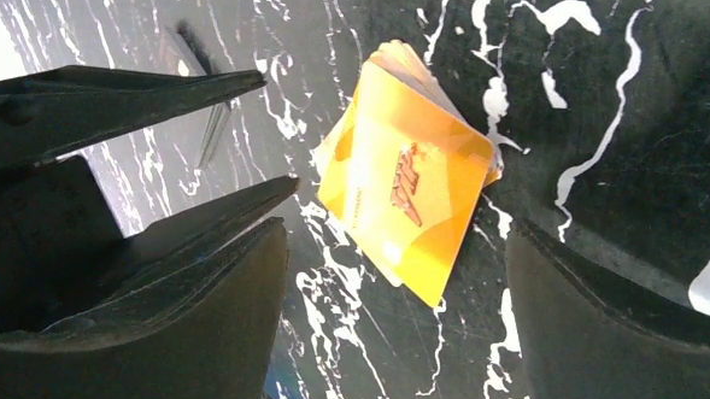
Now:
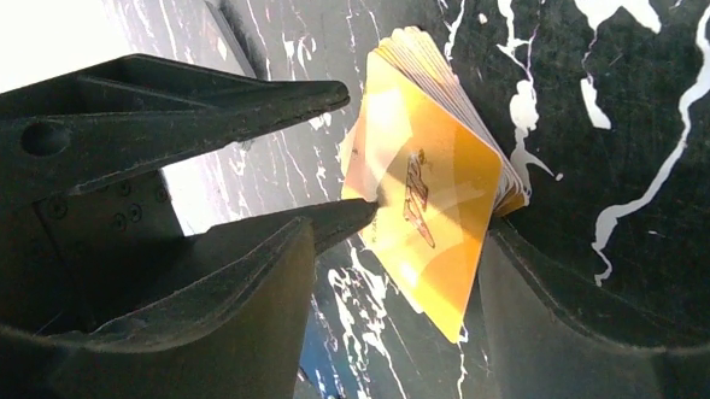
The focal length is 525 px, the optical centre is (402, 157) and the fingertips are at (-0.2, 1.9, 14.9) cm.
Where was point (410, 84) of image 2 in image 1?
[405, 88]
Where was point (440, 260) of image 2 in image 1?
[426, 236]
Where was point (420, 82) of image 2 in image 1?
[412, 86]
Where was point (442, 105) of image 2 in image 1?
[435, 103]
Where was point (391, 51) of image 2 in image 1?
[384, 61]
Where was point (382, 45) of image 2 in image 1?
[375, 56]
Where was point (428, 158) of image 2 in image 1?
[421, 149]
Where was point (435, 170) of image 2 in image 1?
[427, 158]
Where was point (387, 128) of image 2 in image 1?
[377, 129]
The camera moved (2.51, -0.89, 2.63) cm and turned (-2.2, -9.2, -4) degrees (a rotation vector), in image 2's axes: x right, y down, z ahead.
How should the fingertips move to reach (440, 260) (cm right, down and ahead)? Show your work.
Match in image 1: (426, 236)
Lens distortion: small
Corrected for the turn = (426, 236) rotated by (2.2, 9.2, 4) degrees = (506, 221)
Parallax in x = 506 − 440 = 66 px
Pixels from centre = 506 − 402 = 104 px
Depth = (focal length × move right − pixels from centre × move ahead) / parallax = (525 × 2.51 − 104 × 2.63) / 66 = (1317.75 − 273.52) / 66 = 1044.23 / 66 = 15.8 cm
Right of the camera = (x − centre x) × depth / focal length = (440 − 402) × 15.8 / 525 = 1.1 cm
Down from the camera = (y − centre y) × depth / focal length = (260 − 157) × 15.8 / 525 = 3.1 cm
From the fingertips = (right, down, depth) − fingertips = (1.1, 3.1, 15.8) − (-0.2, 1.9, 14.9) = (1.3, 1.2, 0.9) cm
Between the fingers? maybe
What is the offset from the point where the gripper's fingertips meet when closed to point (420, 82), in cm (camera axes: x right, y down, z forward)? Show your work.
Match in image 1: (412, 86)
Lens distortion: small
Corrected for the turn = (412, 86) rotated by (2.2, 9.2, 4) degrees = (503, 68)
Parallax in x = 503 − 420 = 83 px
Pixels from centre = 503 − 402 = 101 px
Depth = (focal length × move right − pixels from centre × move ahead) / parallax = (525 × 2.51 − 101 × 2.63) / 83 = (1317.75 − 265.63) / 83 = 1052.12 / 83 = 12.7 cm
Right of the camera = (x − centre x) × depth / focal length = (420 − 402) × 12.7 / 525 = 0.4 cm
Down from the camera = (y − centre y) × depth / focal length = (82 − 157) × 12.7 / 525 = -1.8 cm
From the fingertips = (right, down, depth) − fingertips = (0.4, -1.8, 12.7) − (-0.2, 1.9, 14.9) = (0.6, -3.7, -2.2) cm
Between the fingers? no
